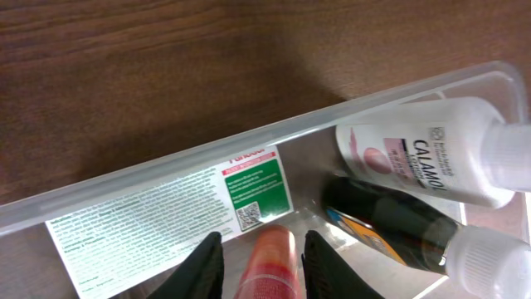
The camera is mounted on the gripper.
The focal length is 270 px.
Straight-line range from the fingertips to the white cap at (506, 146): 11.2 cm.
